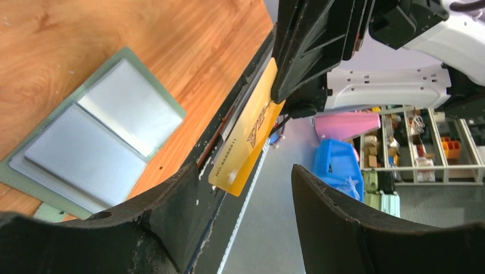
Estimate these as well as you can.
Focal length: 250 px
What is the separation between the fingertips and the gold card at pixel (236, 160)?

11 millimetres.

